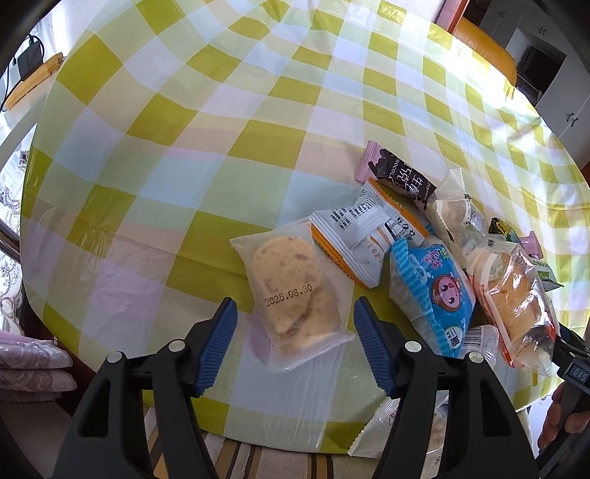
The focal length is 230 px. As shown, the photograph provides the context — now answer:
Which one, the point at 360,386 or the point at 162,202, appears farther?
the point at 162,202

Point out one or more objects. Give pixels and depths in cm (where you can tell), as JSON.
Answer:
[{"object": "orange chair", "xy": [486, 48]}, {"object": "bread pack", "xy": [516, 295]}, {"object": "clear-wrapped biscuit", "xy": [291, 290]}, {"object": "blue cartoon pack", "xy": [435, 290], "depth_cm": 10.2}, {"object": "pink-and-black chocolate bar", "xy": [398, 173], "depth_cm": 16.1}, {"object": "green-checked tablecloth", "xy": [184, 147], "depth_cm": 16.8}]

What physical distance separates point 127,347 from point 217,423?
0.233ft

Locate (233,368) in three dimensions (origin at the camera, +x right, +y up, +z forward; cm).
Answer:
(-3.5, -6.9, 11.0)

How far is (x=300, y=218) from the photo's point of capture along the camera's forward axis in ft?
0.51

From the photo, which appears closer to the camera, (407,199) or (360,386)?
(360,386)

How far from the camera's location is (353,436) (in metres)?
0.10

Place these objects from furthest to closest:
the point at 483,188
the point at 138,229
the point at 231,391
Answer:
the point at 483,188, the point at 138,229, the point at 231,391

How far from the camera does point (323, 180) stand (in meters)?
0.17

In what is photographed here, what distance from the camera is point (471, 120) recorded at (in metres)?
0.29

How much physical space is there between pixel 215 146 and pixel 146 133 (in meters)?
0.08

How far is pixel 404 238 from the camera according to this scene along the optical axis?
12.0cm

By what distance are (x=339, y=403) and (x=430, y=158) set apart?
0.26m

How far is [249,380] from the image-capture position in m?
0.11

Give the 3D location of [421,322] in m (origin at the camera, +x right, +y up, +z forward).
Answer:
(0.067, -0.042, 0.104)

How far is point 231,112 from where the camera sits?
7.66 inches

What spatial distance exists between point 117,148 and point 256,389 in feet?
0.74

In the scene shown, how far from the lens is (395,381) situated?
0.06m
